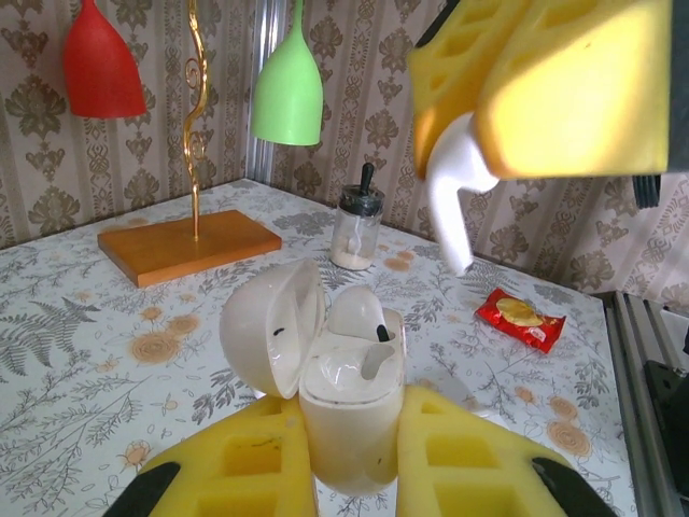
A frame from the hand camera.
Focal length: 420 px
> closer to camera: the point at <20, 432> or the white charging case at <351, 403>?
The white charging case at <351, 403>
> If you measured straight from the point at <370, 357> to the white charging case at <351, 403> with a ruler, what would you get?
0.014 m
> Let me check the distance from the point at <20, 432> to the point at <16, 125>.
0.373 m
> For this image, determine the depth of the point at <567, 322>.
0.578 m
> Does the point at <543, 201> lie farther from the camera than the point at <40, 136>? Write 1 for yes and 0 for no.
1
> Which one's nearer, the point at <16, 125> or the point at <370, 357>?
The point at <370, 357>
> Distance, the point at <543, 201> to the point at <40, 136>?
0.735 m
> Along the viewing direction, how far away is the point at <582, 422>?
0.409 m
